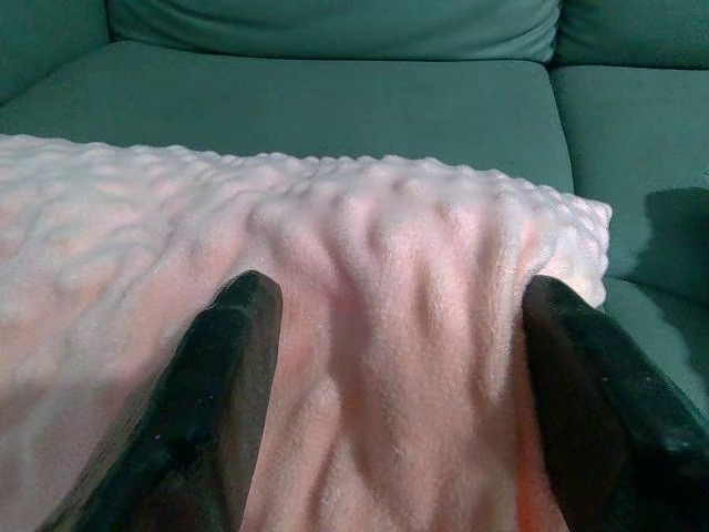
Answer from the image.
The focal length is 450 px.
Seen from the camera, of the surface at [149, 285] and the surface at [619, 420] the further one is the surface at [149, 285].
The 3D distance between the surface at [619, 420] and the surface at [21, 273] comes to 0.138 m.
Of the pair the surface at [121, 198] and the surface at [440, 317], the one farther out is the surface at [121, 198].
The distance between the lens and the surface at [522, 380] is 0.087 m.
